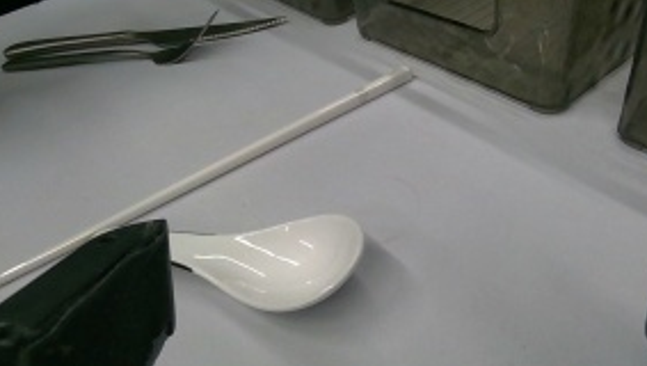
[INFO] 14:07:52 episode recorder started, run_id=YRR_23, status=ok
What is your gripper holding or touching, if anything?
A white spoon

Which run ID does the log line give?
YRR_23

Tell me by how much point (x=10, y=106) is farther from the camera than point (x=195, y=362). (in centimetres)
18.7 cm

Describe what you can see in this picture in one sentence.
A dark gripper is at a white spoon above a pale surface, with a long white stick, some metal cutlery and dark see-through containers nearby.

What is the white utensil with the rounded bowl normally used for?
Eating soup or scooping food

